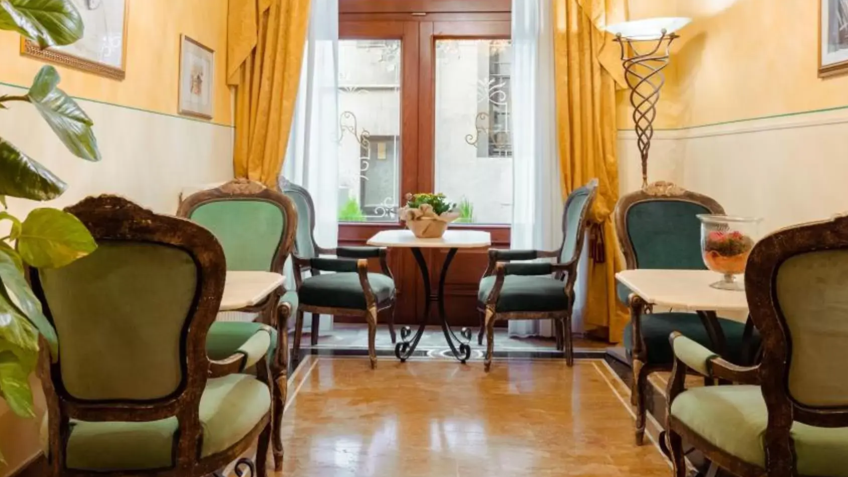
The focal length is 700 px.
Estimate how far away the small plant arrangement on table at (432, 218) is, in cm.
423.8
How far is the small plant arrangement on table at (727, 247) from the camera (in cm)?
255.5
